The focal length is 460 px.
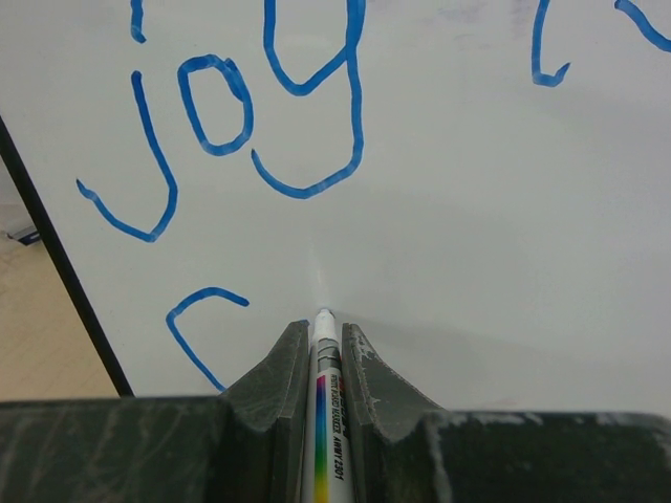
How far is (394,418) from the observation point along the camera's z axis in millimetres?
75

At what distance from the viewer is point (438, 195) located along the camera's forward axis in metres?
0.173

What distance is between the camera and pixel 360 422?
7.2cm

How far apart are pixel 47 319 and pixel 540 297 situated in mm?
348

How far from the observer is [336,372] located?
4.57 inches

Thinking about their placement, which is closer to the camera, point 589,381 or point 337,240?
point 337,240

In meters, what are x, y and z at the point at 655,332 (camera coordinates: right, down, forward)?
(0.148, 0.038, 0.208)

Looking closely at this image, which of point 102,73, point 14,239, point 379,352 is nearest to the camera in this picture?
point 102,73

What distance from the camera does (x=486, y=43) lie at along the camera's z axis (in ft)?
0.510

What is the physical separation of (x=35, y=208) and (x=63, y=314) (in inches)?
8.77

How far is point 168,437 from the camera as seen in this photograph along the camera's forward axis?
0.109ft

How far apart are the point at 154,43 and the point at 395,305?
5.07 inches

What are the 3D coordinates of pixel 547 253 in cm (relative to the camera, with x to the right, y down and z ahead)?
(8.7, 0.1, 18.7)

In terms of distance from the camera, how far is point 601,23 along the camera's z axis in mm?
157

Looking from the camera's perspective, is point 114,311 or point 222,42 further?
point 114,311

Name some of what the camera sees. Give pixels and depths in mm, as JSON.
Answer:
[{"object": "marker", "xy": [325, 415], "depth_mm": 98}]

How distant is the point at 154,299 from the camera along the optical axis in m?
0.177

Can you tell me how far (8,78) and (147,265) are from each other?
0.074 metres
